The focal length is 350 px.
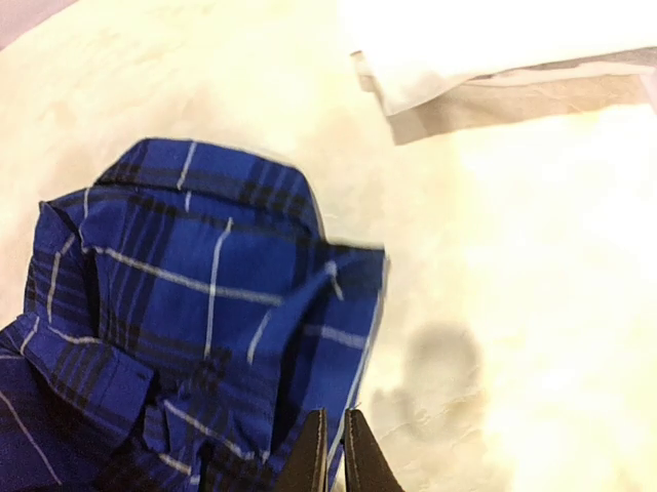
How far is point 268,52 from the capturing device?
240mm

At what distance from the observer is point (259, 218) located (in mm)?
190

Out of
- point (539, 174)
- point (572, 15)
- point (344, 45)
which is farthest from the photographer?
point (344, 45)

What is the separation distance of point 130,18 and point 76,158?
0.168 metres

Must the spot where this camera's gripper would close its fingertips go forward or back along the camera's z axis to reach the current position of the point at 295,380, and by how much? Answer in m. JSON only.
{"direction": "forward", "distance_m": 0.074}

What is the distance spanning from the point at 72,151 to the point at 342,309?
27.1 centimetres

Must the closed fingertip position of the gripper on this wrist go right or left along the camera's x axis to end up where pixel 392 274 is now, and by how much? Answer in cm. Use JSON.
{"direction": "right", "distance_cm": 3.4}

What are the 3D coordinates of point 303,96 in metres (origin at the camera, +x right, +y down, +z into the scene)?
(-0.019, -0.103, 0.228)

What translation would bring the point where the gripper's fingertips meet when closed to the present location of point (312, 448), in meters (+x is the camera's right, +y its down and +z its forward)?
(-0.005, -0.006, -0.022)

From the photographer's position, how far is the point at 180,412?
0.170m

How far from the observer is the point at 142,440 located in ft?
0.556

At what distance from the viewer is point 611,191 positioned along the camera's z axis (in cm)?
19.3

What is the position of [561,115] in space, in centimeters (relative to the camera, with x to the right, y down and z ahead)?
(17.0, -9.6, 20.8)

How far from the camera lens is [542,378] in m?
0.175

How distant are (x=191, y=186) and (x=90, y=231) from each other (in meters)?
0.084

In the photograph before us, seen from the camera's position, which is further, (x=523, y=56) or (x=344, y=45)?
(x=344, y=45)

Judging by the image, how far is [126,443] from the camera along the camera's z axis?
166 mm

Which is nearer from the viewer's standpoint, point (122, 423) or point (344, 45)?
point (122, 423)

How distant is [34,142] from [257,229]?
0.285m

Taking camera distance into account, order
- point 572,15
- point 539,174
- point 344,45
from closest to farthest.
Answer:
point 572,15 → point 539,174 → point 344,45

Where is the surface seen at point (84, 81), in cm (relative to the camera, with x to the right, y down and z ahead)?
(-24.4, -16.3, 26.2)

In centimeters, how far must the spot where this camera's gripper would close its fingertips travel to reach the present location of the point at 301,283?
9.3

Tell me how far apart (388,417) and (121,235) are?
19.8 cm

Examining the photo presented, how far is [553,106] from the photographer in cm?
21.0

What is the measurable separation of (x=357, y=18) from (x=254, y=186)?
113 millimetres

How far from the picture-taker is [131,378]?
176 mm

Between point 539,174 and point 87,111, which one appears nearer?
point 539,174
